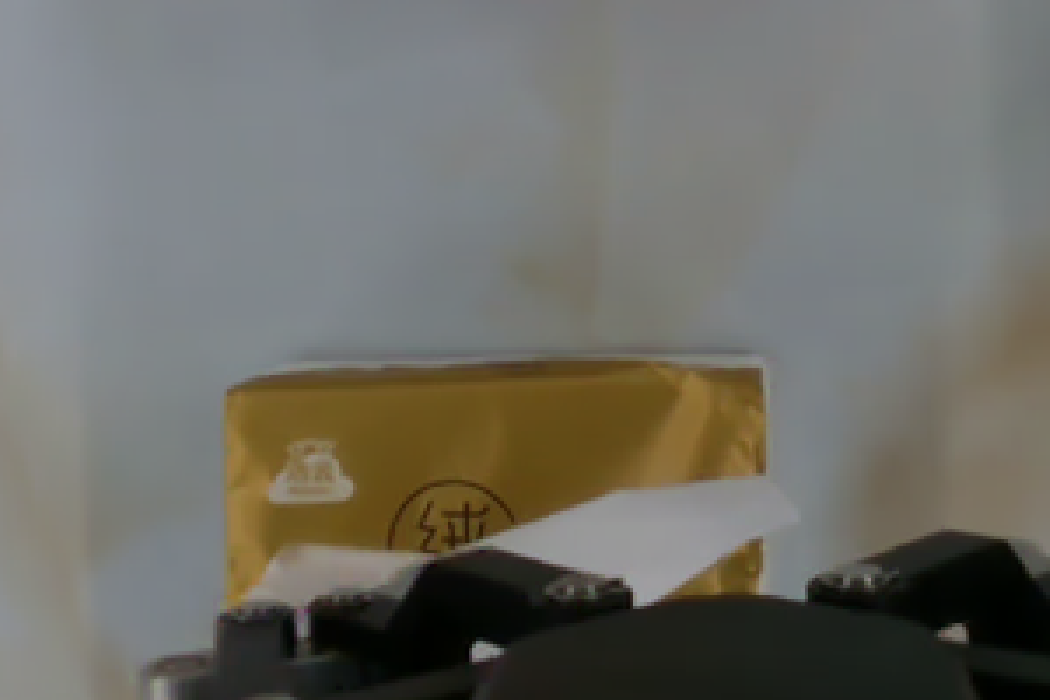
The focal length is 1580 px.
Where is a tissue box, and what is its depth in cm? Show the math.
Location: (404, 460)
Opposite edges: (229, 493), (761, 369)
Size in the image = sqrt((761 - 229)**2 + (493 - 369)**2) = 546 px
Actual size ~ 13.7 cm
Distance = focal length * actual size / size in the image = 1580 * 13.7 / 546 = 39.6 cm
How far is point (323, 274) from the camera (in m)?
0.45
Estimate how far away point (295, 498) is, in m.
0.39
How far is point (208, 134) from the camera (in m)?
0.45
